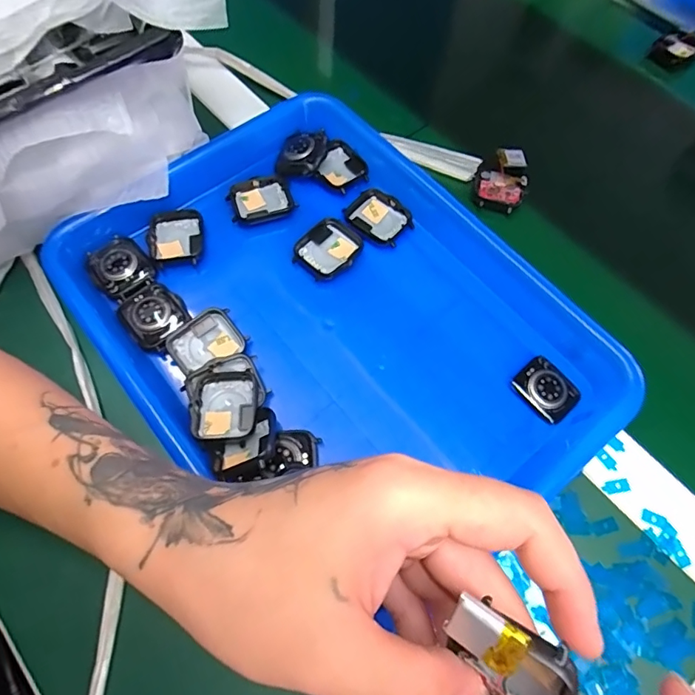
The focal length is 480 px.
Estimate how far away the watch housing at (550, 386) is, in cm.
31.0
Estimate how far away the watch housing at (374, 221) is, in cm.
35.6
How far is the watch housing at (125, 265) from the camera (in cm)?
33.3
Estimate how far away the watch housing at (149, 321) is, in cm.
31.9
